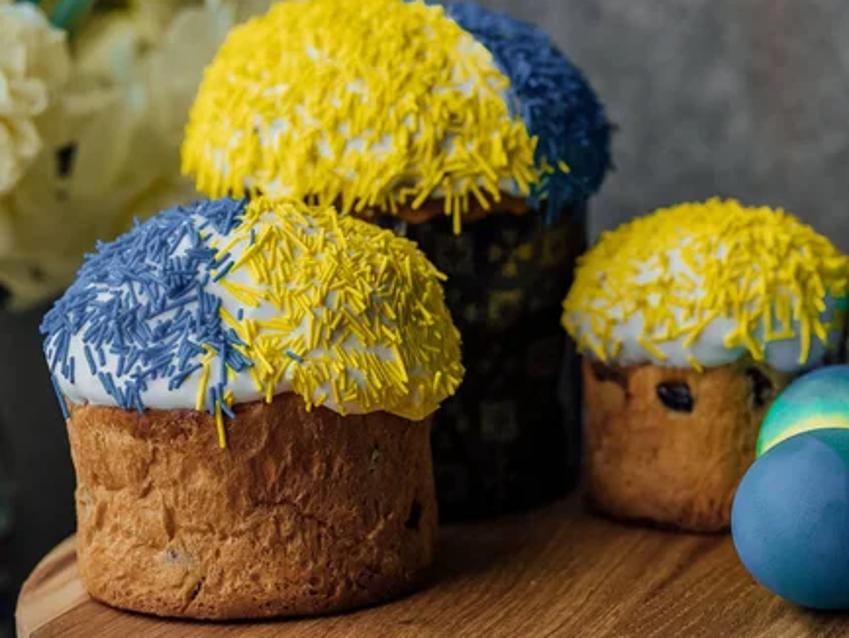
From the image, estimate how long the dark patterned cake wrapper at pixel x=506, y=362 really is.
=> 8.6 centimetres
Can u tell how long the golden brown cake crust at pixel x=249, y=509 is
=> 8.9 centimetres
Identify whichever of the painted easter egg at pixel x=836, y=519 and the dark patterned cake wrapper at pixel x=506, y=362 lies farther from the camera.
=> the dark patterned cake wrapper
